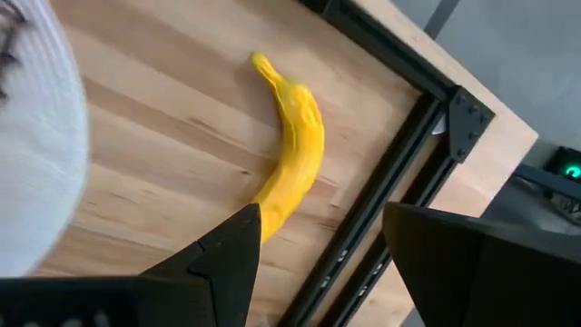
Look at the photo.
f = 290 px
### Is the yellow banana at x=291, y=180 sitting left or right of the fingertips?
Left.

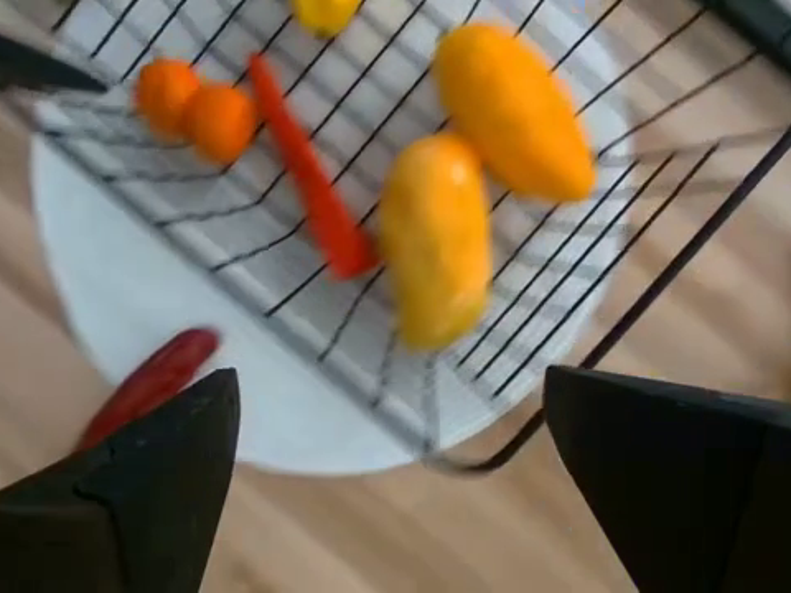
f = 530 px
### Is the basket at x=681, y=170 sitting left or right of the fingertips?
Right.

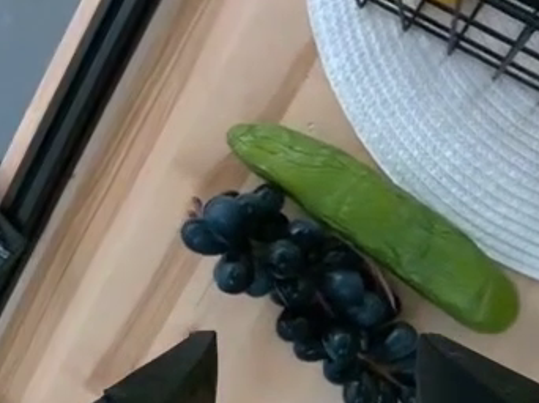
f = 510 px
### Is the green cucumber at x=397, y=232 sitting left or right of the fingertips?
Right.

